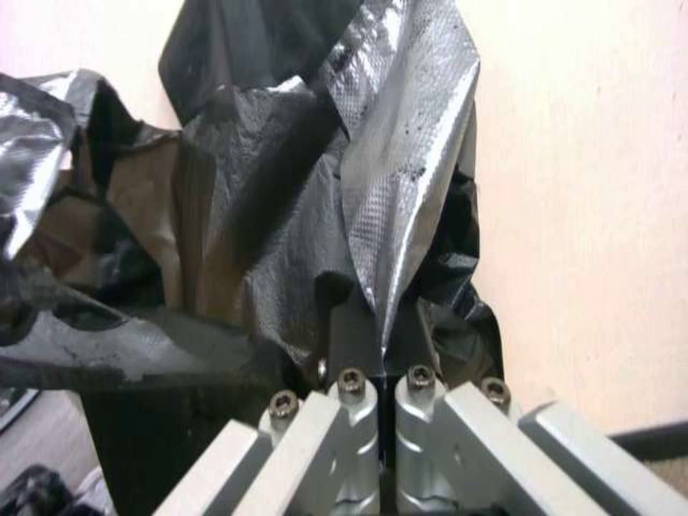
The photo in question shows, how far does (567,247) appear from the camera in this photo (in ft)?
1.62

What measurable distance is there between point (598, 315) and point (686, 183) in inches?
6.72

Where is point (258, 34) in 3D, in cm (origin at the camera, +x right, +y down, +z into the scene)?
(-9.3, -18.4, 37.5)

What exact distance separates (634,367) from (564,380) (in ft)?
0.34

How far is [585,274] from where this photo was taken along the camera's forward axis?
19.93 inches

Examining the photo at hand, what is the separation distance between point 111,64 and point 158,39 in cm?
7.7

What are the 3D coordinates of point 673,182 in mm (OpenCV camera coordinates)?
(427, -75, 445)

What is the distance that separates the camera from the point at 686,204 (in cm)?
45.4

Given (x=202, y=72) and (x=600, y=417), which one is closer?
(x=202, y=72)

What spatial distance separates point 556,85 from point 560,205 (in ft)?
0.40

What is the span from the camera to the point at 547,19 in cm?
39.3

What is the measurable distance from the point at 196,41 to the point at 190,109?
0.06 meters

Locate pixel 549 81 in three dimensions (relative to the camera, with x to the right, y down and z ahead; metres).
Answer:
(0.248, -0.162, 0.416)

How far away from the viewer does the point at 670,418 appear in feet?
1.94

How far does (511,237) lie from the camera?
0.50 metres

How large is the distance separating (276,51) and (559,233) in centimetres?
41.9

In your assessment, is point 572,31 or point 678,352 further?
point 678,352

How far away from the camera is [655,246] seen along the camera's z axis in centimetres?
47.9

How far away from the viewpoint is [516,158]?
0.46 m

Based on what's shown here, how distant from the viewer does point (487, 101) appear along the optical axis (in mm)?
432
